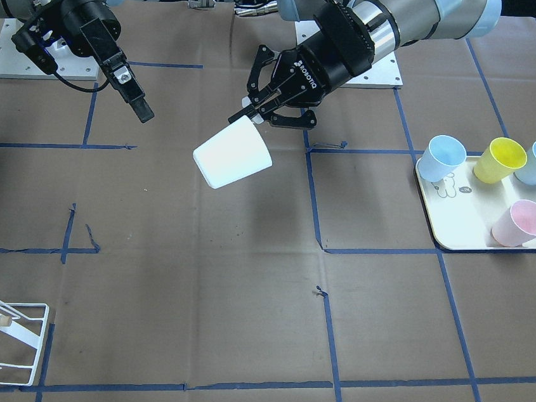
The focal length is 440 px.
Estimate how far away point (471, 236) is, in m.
0.897
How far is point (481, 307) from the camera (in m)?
0.829
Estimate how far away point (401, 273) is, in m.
0.851
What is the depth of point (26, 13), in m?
0.691
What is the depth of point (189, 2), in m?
1.186
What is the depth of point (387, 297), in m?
0.827
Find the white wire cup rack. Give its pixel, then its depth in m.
(12, 354), 0.745 m
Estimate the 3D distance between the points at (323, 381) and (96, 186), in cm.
56.9
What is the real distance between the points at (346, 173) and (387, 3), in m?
0.467
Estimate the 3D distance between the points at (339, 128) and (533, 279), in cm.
49.0
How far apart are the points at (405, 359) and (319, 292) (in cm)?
18.2
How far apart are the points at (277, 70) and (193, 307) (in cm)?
45.5
